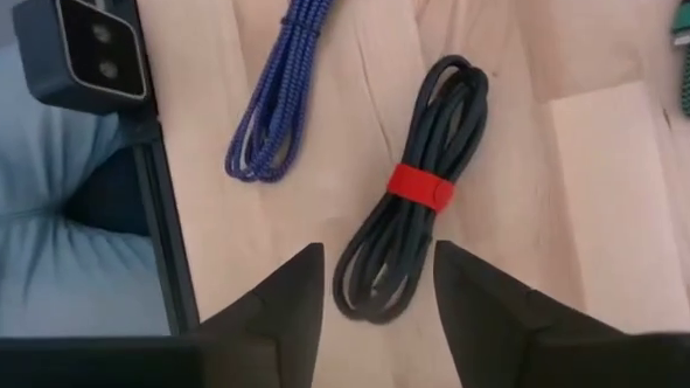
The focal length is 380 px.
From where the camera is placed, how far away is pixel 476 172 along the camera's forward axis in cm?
18.4

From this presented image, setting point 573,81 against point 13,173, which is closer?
point 573,81

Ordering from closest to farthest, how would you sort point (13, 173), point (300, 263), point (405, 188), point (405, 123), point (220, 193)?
point (300, 263) → point (405, 188) → point (405, 123) → point (220, 193) → point (13, 173)

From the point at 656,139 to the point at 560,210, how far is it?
0.167 feet

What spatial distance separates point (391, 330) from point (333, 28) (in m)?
0.158

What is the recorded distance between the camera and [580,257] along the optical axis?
0.176m

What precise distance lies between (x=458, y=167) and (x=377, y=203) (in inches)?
1.59

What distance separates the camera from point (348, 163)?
0.644ft

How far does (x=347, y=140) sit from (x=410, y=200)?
51mm

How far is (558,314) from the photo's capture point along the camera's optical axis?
66 millimetres

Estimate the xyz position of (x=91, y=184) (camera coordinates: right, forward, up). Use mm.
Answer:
(-386, 574, 15)

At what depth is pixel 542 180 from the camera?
17.8cm

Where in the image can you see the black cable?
[413, 191]

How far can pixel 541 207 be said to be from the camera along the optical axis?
179 millimetres

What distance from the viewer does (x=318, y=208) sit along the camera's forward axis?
201 millimetres

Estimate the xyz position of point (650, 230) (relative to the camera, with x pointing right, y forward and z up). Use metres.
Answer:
(0.139, 0.170, -0.017)

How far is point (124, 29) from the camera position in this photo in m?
0.198

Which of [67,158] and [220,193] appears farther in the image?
[67,158]
